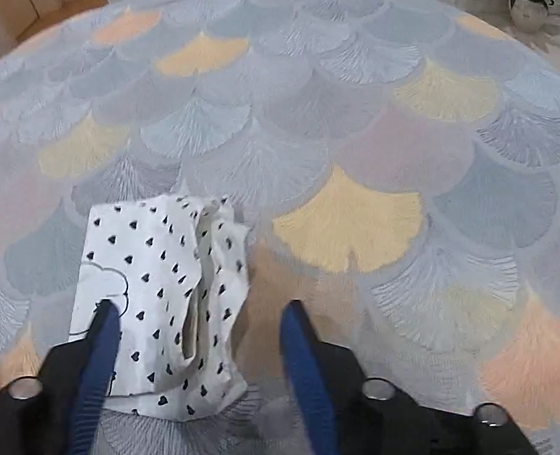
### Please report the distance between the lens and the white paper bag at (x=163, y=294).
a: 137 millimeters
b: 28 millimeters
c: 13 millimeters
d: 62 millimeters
a

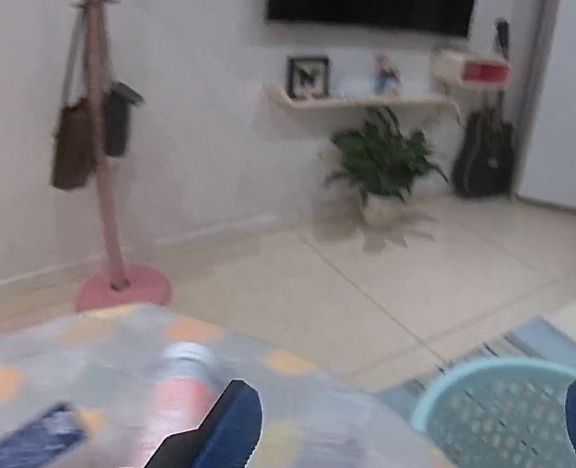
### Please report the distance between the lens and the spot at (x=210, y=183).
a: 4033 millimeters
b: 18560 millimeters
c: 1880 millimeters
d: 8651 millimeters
c

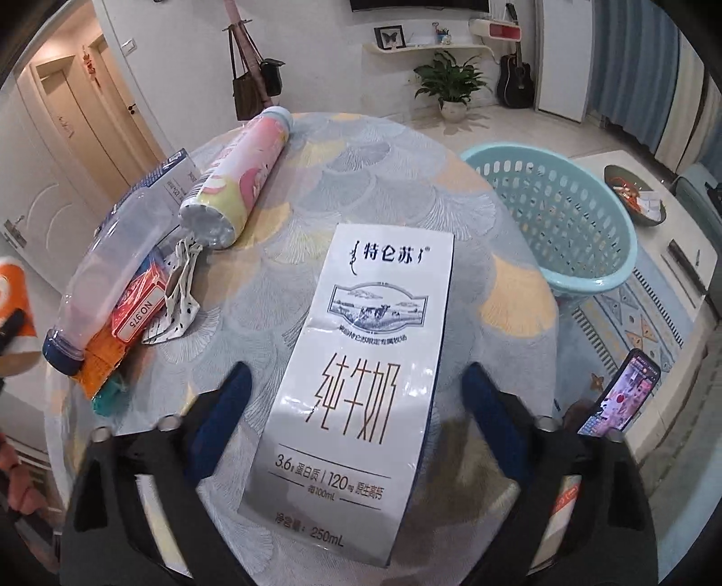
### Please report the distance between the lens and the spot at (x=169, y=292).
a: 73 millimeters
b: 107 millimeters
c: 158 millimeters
c

